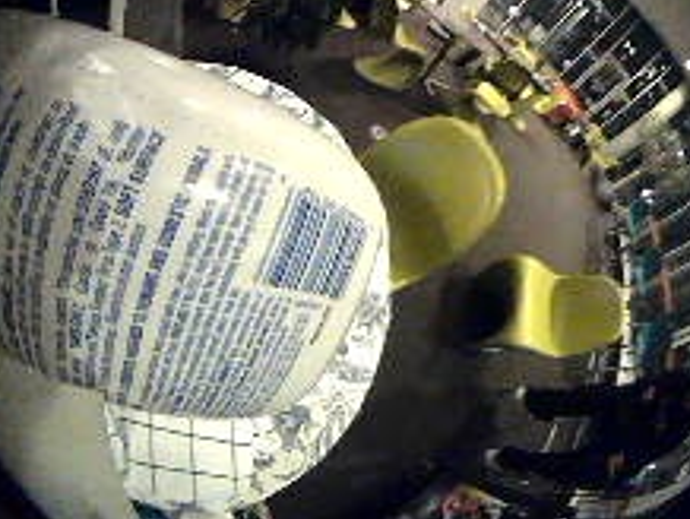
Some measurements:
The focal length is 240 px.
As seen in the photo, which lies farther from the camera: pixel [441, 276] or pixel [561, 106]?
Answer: pixel [561, 106]
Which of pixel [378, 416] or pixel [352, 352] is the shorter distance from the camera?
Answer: pixel [352, 352]
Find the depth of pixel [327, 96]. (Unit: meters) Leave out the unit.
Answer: 1.5
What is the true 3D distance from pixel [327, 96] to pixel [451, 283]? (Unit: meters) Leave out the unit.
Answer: 1.6
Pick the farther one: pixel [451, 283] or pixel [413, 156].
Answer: pixel [451, 283]
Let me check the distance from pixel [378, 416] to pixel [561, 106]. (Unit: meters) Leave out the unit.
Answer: 4.4
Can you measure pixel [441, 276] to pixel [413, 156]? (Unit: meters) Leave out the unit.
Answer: 1.0
